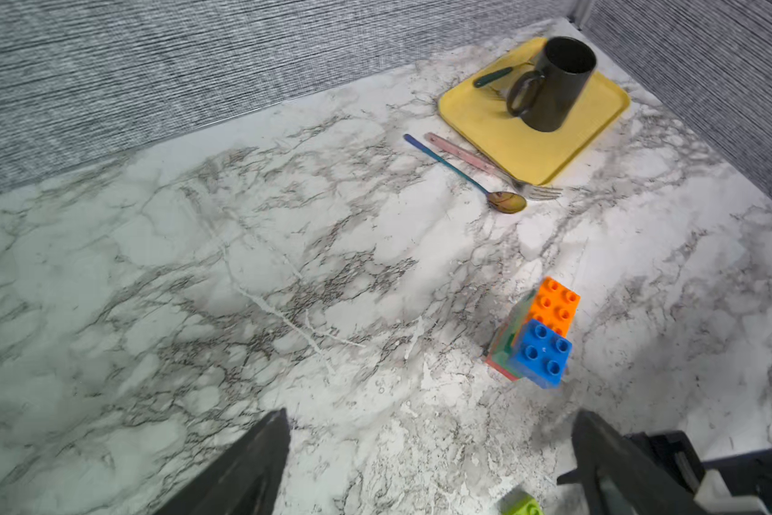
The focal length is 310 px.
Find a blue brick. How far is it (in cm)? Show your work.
Location: (541, 354)
Edges: (526, 377), (556, 333)
Span in pixels = sqrt((556 - 526)^2 + (377 - 333)^2) = 53 px
Physical span ≈ 3.5 cm
Depth = focal length * physical span / span in pixels = 310 * 3.5 / 53 = 20.5 cm
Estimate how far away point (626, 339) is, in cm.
36.5
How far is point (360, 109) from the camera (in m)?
0.47
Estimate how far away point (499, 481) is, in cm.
29.4
